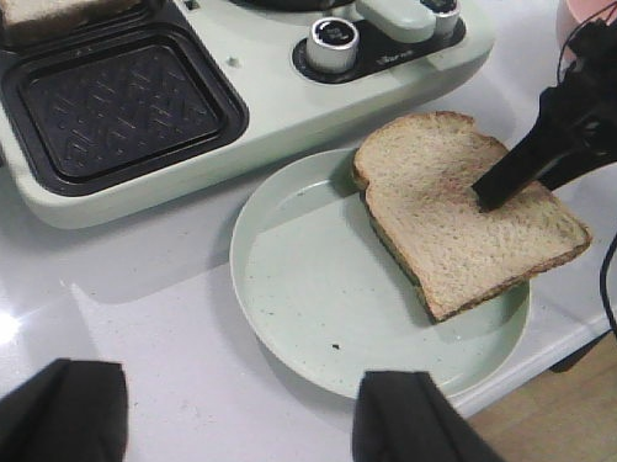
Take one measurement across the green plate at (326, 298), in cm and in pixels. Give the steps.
Actual size ≈ 17.9 cm
Edges: (246, 202), (482, 381)
Size in the image = √((482 − 246)² + (381 − 202)²) = 296 px
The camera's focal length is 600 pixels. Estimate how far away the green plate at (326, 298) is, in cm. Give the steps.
Distance from the camera = focal length × actual size ÷ size in the image = 600 × 17.9 ÷ 296 = 36.3 cm
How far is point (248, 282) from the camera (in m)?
0.383
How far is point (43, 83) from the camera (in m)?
0.397
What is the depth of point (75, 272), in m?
0.387
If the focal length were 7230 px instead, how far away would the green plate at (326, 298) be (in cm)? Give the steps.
Distance from the camera = focal length × actual size ÷ size in the image = 7230 × 17.9 ÷ 296 = 437.2 cm
